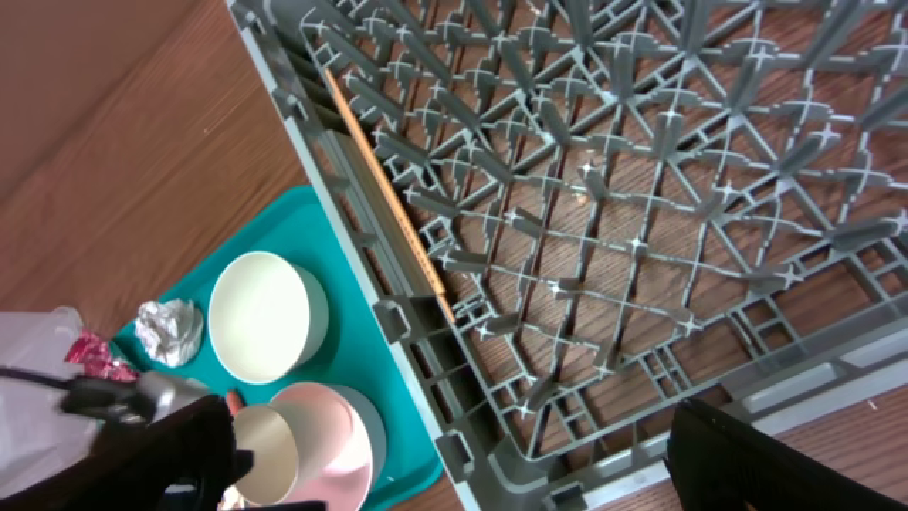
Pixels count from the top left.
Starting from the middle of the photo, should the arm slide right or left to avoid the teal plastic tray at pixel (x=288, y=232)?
right
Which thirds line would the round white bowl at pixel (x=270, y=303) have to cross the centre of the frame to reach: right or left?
right
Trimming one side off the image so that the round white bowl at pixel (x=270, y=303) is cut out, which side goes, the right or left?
left
